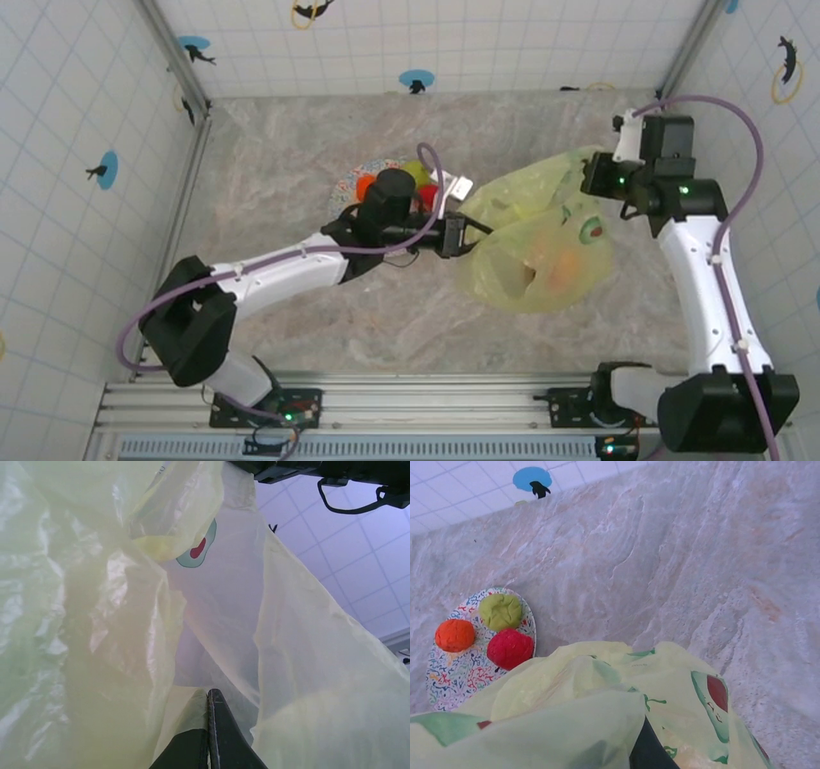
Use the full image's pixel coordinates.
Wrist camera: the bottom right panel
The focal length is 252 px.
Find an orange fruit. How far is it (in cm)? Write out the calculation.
Location: (455, 635)
Edge pixels: (455, 618), (455, 652)
Span in pixels = 652 - 618 = 34 px
Real span ≈ 6.0 cm
Distance = focal length * real span / span in pixels = 252 * 6.0 / 34 = 44.5 cm
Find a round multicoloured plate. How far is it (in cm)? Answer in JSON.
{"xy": [448, 679], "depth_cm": 46.5}
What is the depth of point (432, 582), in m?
0.593
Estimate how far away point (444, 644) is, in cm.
42.4
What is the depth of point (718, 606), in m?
0.341
